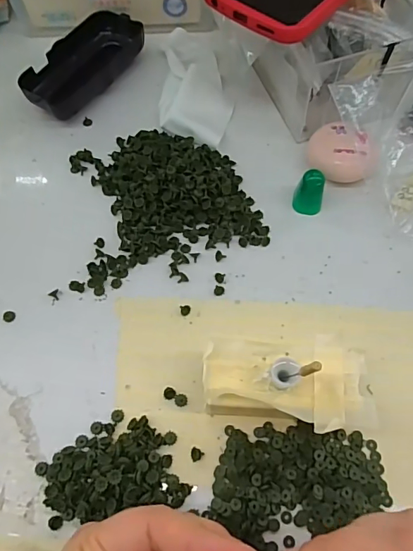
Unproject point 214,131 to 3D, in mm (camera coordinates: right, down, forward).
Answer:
(6, -111, 338)

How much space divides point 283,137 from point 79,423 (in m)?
0.251

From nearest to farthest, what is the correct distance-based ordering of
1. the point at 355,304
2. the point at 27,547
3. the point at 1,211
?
the point at 27,547
the point at 355,304
the point at 1,211

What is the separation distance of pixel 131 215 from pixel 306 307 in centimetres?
13.4

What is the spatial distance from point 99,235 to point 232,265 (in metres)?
0.095

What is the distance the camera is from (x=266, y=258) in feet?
0.972

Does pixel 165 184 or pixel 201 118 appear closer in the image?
pixel 165 184

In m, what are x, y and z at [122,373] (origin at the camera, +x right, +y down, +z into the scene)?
(-0.050, 0.059, 0.265)

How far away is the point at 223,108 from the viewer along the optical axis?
35.0 cm

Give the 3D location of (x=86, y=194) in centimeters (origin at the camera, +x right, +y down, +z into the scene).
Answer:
(-8.8, -5.9, 32.0)

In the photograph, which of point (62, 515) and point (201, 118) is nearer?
point (62, 515)

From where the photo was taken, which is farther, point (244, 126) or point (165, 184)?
point (244, 126)

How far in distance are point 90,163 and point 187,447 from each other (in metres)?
0.216

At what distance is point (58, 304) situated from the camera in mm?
285

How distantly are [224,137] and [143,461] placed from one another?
236 mm

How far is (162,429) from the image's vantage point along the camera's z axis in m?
0.249

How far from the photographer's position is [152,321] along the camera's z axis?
0.911 feet

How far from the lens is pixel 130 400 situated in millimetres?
257

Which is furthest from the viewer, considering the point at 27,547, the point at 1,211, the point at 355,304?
the point at 1,211

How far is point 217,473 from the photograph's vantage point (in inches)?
9.39

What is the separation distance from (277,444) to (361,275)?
0.402 feet

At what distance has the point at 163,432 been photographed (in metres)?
0.248

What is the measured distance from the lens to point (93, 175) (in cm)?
32.5
